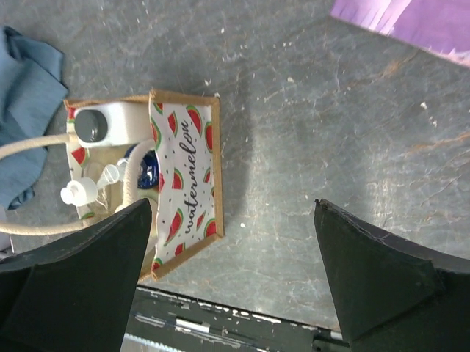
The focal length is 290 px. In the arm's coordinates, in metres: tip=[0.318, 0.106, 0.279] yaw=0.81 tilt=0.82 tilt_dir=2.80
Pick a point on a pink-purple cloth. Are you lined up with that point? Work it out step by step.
Pink-purple cloth: pixel (411, 17)
Spot straight below the gripper: (311, 161)
Gap right in the picture ≈ 0.103 m
Gap up in the picture ≈ 0.162 m
Picture right, in the arm's axes = (cos(yaw), sin(yaw)) = (cos(0.81), sin(0.81)) = (0.689, 0.724)
Picture up, in the arm's axes = (-sin(yaw), cos(yaw)) = (-0.724, 0.689)
Move = gap right × picture right + gap up × picture up = 0.103 × (0.689, 0.724) + 0.162 × (-0.724, 0.689) = (-0.046, 0.186) m
New position = tip + move = (0.318, 0.106) + (-0.046, 0.186) = (0.272, 0.292) m
Distance to move = √((-0.046)² + 0.186²) = 0.192 m
Lined up (within 0.02 m)? 0.192 ≥ 0.02, so no
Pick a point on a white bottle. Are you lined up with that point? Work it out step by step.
White bottle: pixel (111, 125)
Spot straight below the gripper: (311, 161)
Gap right in the picture ≈ -0.184 m
Gap up in the picture ≈ 0.048 m
Picture right, in the arm's axes = (cos(yaw), sin(yaw)) = (cos(0.81), sin(0.81)) = (0.689, 0.724)
Picture up, in the arm's axes = (-sin(yaw), cos(yaw)) = (-0.724, 0.689)
Move = gap right × picture right + gap up × picture up = -0.184 × (0.689, 0.724) + 0.048 × (-0.724, 0.689) = (-0.162, -0.100) m
New position = tip + move = (0.318, 0.106) + (-0.162, -0.100) = (0.156, 0.006) m
Distance to move = √((-0.162)² + (-0.100)²) = 0.190 m
Lined up (within 0.02 m)? 0.190 ≥ 0.02, so no
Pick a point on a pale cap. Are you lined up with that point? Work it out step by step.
Pale cap: pixel (77, 192)
Spot straight below the gripper: (311, 161)
Gap right in the picture ≈ -0.226 m
Gap up in the picture ≈ -0.026 m
Picture right, in the arm's axes = (cos(yaw), sin(yaw)) = (cos(0.81), sin(0.81)) = (0.689, 0.724)
Picture up, in the arm's axes = (-sin(yaw), cos(yaw)) = (-0.724, 0.689)
Move = gap right × picture right + gap up × picture up = -0.226 × (0.689, 0.724) + (-0.026) × (-0.724, 0.689) = (-0.137, -0.182) m
New position = tip + move = (0.318, 0.106) + (-0.137, -0.182) = (0.181, -0.076) m
Distance to move = √((-0.137)² + (-0.182)²) = 0.228 m
Lined up (within 0.02 m)? 0.228 ≥ 0.02, so no
